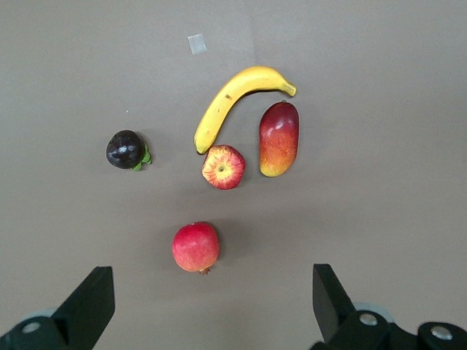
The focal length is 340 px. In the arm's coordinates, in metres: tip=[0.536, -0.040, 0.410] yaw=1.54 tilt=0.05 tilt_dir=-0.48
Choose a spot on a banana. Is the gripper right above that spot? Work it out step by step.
Banana: at (258, 77)
Going straight down, the gripper lands at: (235, 153)
Gap right in the image: about 0.037 m
Gap up in the image: about 0.118 m
Image right, in the arm's axes = (cos(yaw), sin(yaw)) = (cos(1.54), sin(1.54)) = (0.031, 1.000)
Image up, in the arm's axes = (-sin(yaw), cos(yaw)) = (-1.000, 0.031)
Move = gap right * image right + gap up * image up = 0.037 * (0.031, 1.000) + 0.118 * (-1.000, 0.031) = (-0.117, 0.041) m
New position = tip + move = (0.536, -0.040) + (-0.117, 0.041) = (0.419, 0.001) m
Distance to move = sqrt((-0.117)^2 + 0.041^2) = 0.124 m
Lined up (within 0.02 m)? 0.124 >= 0.02, so no
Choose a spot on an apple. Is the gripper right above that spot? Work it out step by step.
Apple: at (223, 166)
Going straight down, the gripper lands at: (235, 153)
Gap right in the image: about -0.018 m
Gap up in the image: about -0.019 m
Image right, in the arm's axes = (cos(yaw), sin(yaw)) = (cos(1.54), sin(1.54)) = (0.031, 1.000)
Image up, in the arm's axes = (-sin(yaw), cos(yaw)) = (-1.000, 0.031)
Move = gap right * image right + gap up * image up = -0.018 * (0.031, 1.000) + (-0.019) * (-1.000, 0.031) = (0.018, -0.019) m
New position = tip + move = (0.536, -0.040) + (0.018, -0.019) = (0.554, -0.059) m
Distance to move = sqrt(0.018^2 + (-0.019)^2) = 0.026 m
Lined up (within 0.02 m)? 0.026 >= 0.02, so no
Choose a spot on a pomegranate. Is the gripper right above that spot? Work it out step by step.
Pomegranate: at (194, 241)
Going straight down, the gripper lands at: (235, 153)
Gap right in the image: about -0.067 m
Gap up in the image: about -0.139 m
Image right, in the arm's axes = (cos(yaw), sin(yaw)) = (cos(1.54), sin(1.54)) = (0.031, 1.000)
Image up, in the arm's axes = (-sin(yaw), cos(yaw)) = (-1.000, 0.031)
Move = gap right * image right + gap up * image up = -0.067 * (0.031, 1.000) + (-0.139) * (-1.000, 0.031) = (0.137, -0.071) m
New position = tip + move = (0.536, -0.040) + (0.137, -0.071) = (0.673, -0.111) m
Distance to move = sqrt(0.137^2 + (-0.071)^2) = 0.154 m
Lined up (within 0.02 m)? 0.154 >= 0.02, so no
